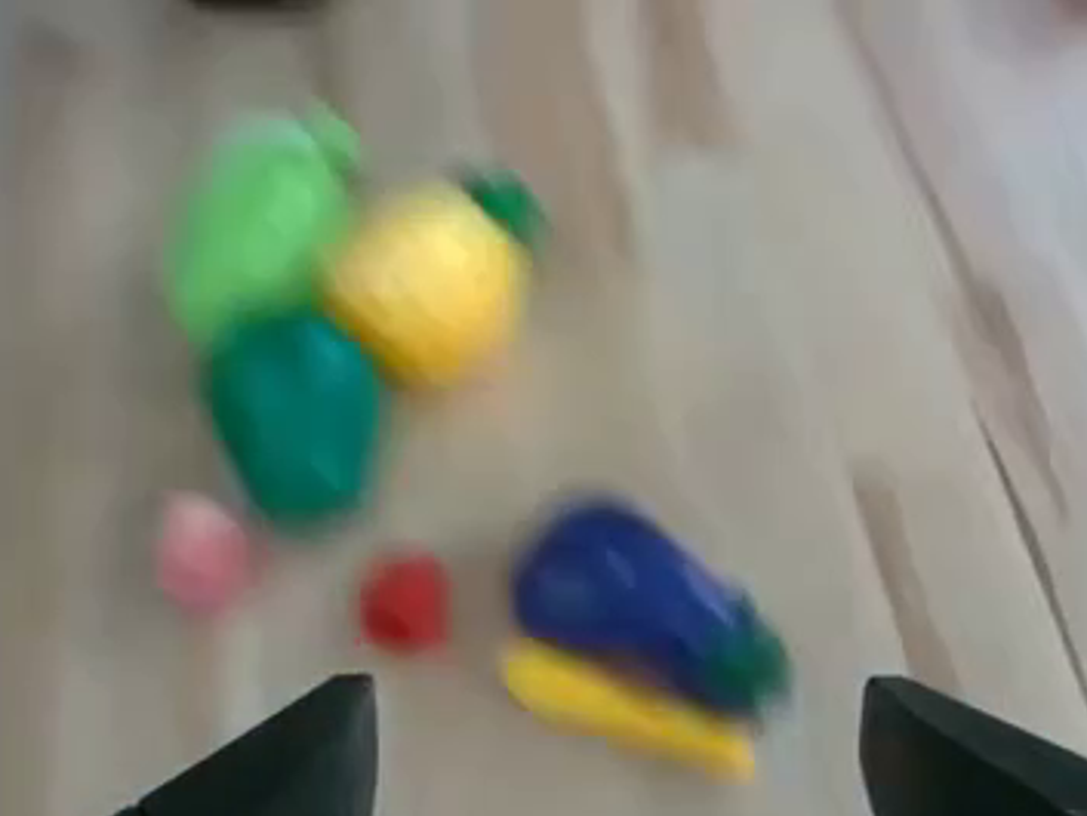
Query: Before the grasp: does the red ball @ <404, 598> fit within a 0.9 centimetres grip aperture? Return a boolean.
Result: false
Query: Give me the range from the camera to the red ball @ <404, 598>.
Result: 25.3 centimetres
